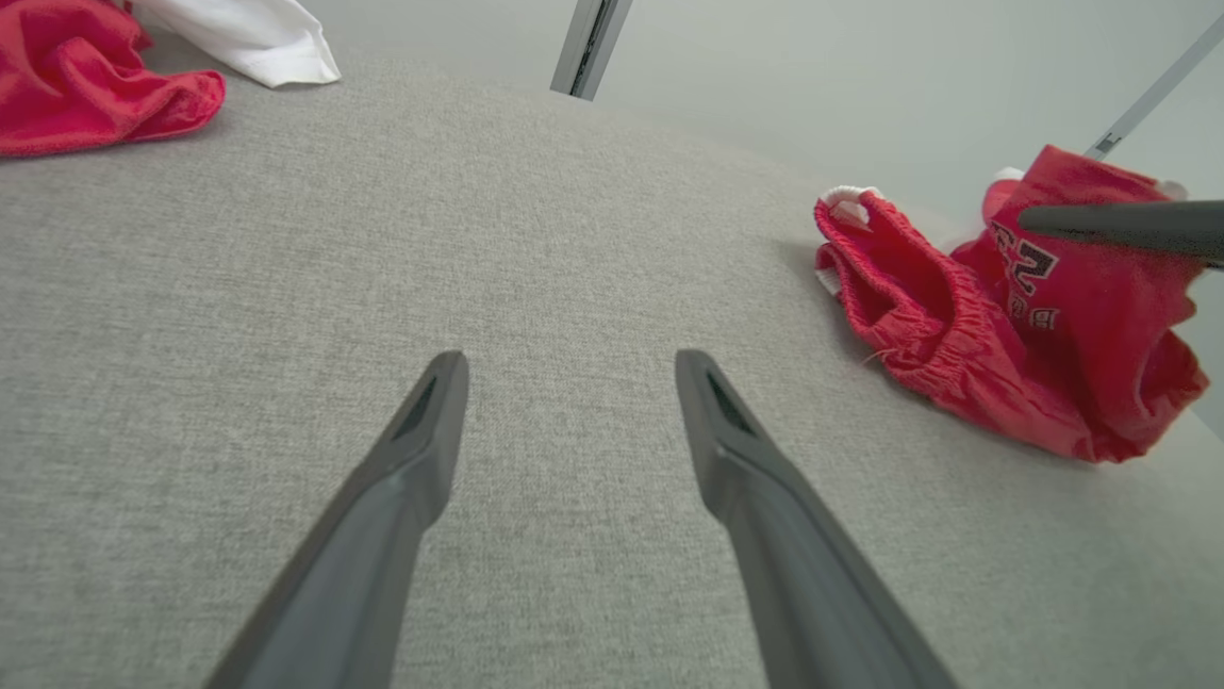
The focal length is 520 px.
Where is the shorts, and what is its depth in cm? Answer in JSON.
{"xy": [1010, 348], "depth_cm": 23.5}
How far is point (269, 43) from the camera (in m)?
0.240
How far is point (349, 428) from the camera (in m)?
0.141
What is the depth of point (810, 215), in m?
0.375
